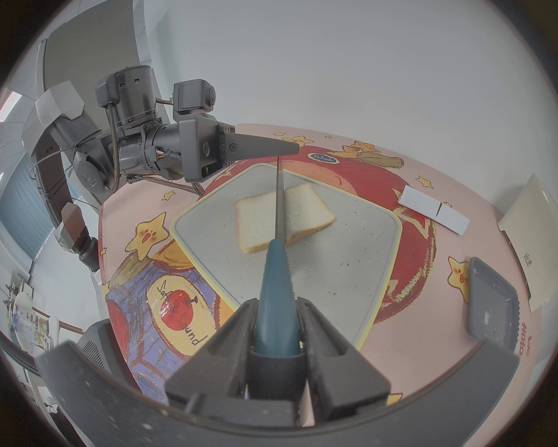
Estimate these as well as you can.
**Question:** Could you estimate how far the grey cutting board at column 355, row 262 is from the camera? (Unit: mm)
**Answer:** ~136 millimeters

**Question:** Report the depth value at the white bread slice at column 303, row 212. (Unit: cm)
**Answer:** ~17.0 centimeters

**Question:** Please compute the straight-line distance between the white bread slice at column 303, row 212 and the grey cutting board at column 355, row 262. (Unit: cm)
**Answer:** ~7.8 centimeters

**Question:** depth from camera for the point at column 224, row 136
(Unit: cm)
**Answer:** ~12.5 centimeters

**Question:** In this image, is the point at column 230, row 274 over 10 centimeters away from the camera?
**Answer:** yes

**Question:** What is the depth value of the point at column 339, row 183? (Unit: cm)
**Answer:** ~22.5 centimeters

